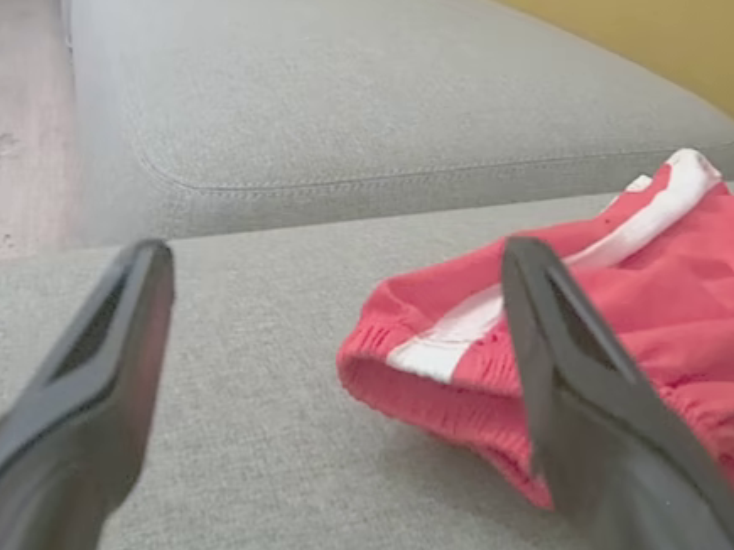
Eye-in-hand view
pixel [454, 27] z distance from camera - 862mm
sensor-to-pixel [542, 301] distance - 92mm
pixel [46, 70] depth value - 1854mm
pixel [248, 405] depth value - 288mm
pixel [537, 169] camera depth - 649mm
